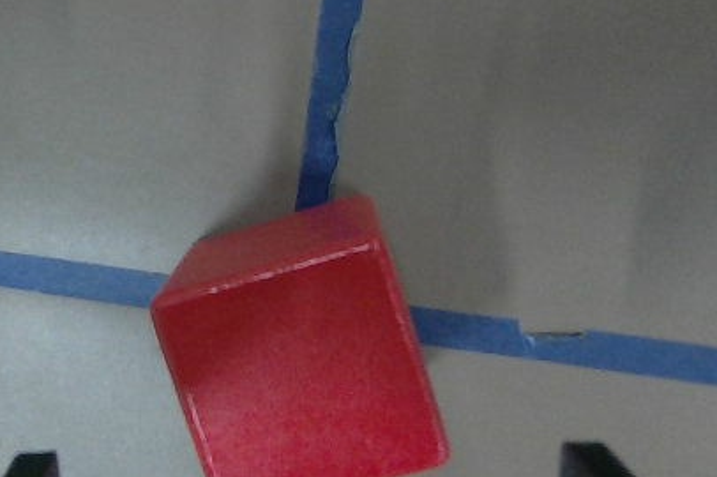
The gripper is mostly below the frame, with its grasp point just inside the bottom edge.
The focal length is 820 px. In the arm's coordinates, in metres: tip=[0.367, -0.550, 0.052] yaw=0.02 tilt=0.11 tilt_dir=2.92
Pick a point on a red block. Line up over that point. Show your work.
Red block: pixel (281, 318)
Spot straight below the gripper: (305, 452)
Gap right in the image ≈ -0.004 m
Gap up in the image ≈ 0.028 m
Image right, in the arm's axes = (cos(yaw), sin(yaw)) = (cos(0.02), sin(0.02)) = (1.000, 0.020)
Image up, in the arm's axes = (-sin(yaw), cos(yaw)) = (-0.020, 1.000)
Move = gap right · image right + gap up · image up = -0.004 · (1.000, 0.020) + 0.028 · (-0.020, 1.000) = (-0.005, 0.028) m
Goal = tip + move = (0.367, -0.550) + (-0.005, 0.028) = (0.362, -0.522) m
Distance to move = √((-0.005)² + 0.028²) = 0.028 m
Lined up before the move (within 0.02 m)? 0.028 ≥ 0.02, so no
